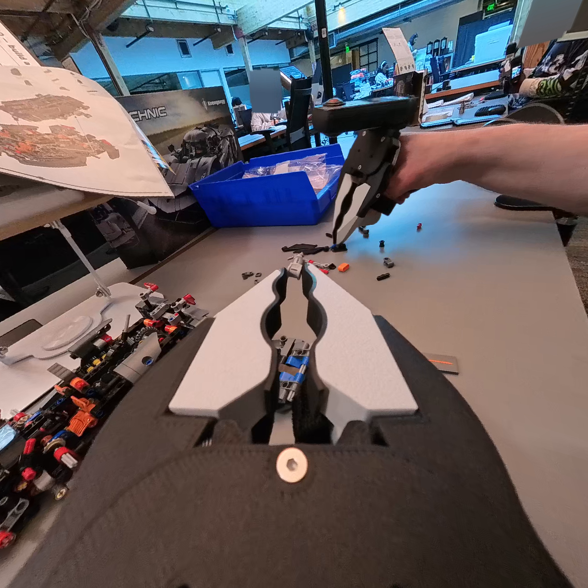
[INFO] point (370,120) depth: 27.8 cm.
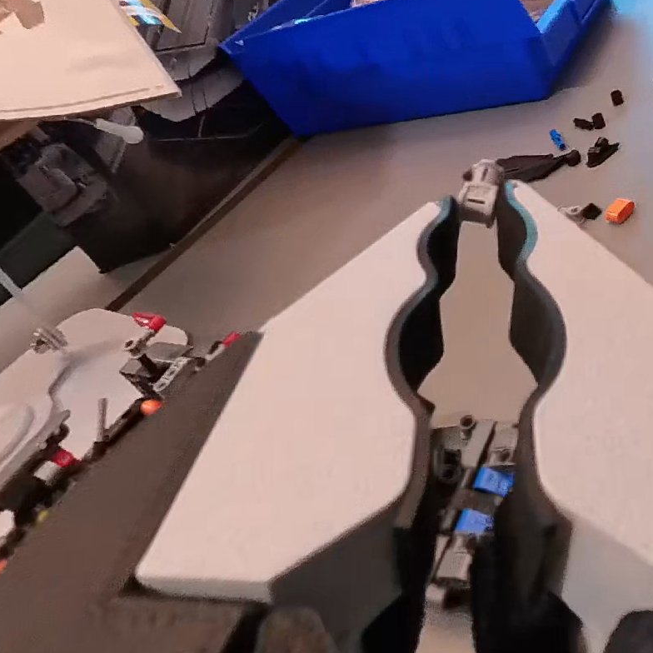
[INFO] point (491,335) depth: 31.5 cm.
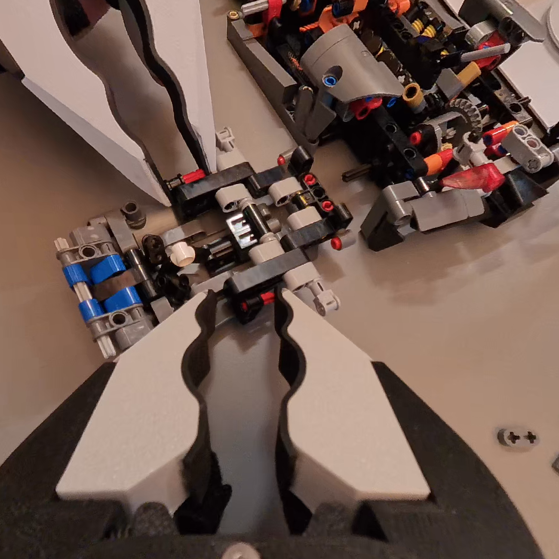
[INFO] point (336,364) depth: 9.2 cm.
